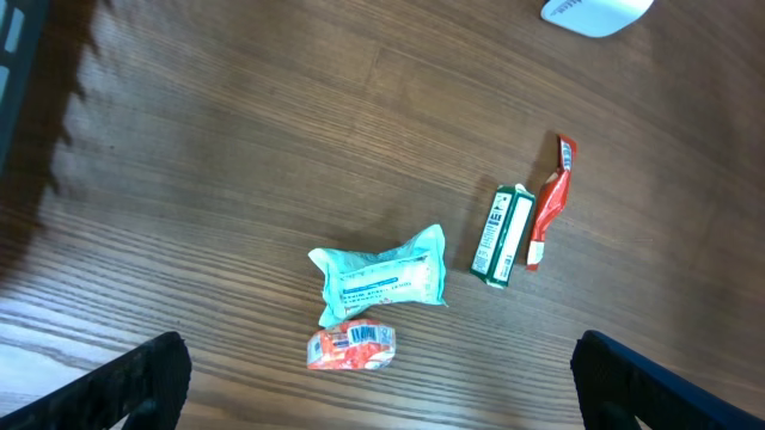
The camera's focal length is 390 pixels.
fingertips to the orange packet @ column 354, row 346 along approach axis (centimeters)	17.6
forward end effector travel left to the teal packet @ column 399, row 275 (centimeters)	20.9
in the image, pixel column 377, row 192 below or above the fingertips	above
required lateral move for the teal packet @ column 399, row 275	right
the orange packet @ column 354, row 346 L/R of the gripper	left
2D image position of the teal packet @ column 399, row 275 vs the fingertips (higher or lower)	higher
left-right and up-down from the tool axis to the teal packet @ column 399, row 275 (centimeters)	right 1.4; down 12.2
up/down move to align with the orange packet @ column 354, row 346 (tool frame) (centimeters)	down 17.3
